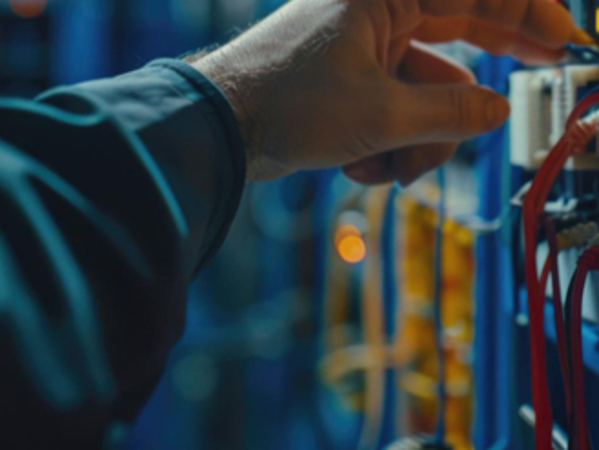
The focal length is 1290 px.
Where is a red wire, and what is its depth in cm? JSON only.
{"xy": [559, 310], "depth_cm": 70.9}
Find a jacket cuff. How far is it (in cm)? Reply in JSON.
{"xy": [181, 143], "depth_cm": 65.3}
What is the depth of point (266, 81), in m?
0.722
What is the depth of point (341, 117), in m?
0.738
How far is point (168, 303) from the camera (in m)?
0.580
